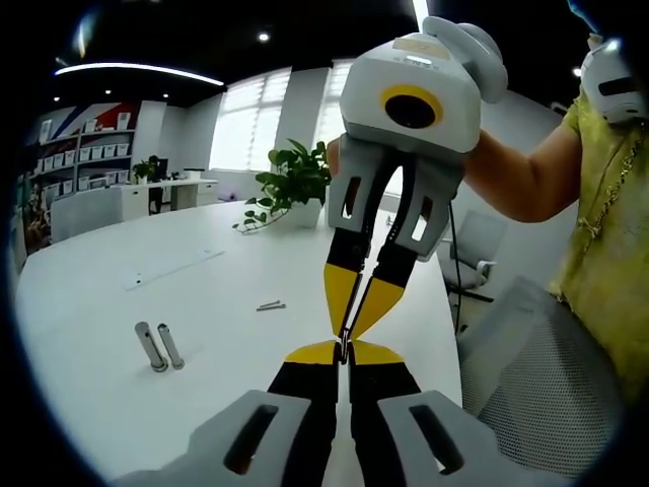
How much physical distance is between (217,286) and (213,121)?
454.2cm

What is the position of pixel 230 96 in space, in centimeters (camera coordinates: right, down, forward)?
(-214.1, -295.4, 302.5)

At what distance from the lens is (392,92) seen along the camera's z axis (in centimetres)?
7.4

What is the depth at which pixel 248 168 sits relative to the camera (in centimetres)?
313.4

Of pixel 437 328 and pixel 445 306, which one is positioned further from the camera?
pixel 445 306

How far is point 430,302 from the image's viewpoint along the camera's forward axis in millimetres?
439

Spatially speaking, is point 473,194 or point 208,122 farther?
point 208,122

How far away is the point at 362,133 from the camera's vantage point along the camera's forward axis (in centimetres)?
11.8

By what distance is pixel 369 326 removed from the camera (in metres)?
0.126

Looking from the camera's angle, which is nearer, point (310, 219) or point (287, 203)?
point (287, 203)

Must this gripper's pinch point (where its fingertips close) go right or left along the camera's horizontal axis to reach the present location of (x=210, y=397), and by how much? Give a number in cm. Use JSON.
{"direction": "left", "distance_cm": 14.3}

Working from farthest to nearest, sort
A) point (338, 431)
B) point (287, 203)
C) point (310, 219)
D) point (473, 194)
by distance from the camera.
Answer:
point (473, 194) > point (310, 219) > point (287, 203) > point (338, 431)

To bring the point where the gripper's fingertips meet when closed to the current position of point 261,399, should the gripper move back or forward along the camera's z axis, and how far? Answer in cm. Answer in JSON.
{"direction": "back", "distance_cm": 6.1}

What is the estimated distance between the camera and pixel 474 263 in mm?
1549

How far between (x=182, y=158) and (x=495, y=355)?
584.7 cm

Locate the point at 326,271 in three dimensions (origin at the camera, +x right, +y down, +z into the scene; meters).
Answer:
(-0.008, 0.014, 0.129)

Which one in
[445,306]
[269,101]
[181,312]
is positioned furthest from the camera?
[269,101]

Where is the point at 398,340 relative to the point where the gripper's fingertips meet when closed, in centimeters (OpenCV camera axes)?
(9.0, 9.0, 19.7)

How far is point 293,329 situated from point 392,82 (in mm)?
319

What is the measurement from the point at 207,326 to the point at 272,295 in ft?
0.463

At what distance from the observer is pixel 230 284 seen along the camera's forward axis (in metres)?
0.380

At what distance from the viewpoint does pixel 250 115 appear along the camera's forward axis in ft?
9.532

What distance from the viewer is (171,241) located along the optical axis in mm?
499

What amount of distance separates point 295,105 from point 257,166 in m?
1.154

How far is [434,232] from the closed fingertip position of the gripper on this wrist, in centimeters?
8.5

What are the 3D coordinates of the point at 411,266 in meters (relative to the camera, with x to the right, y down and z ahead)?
(0.042, 0.011, 0.120)

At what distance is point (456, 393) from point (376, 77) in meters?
0.332
